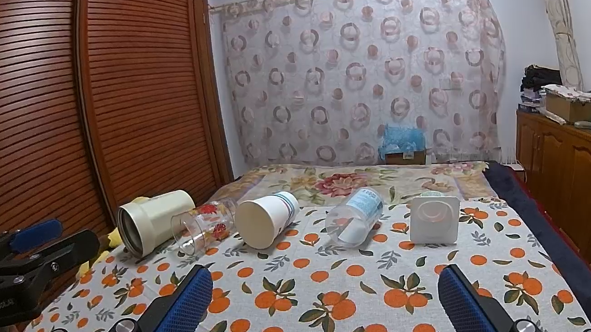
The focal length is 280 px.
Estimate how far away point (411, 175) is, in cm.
137.0
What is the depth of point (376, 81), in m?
2.040
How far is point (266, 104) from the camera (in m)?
2.281
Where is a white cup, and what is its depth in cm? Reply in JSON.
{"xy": [264, 217], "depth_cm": 36.3}
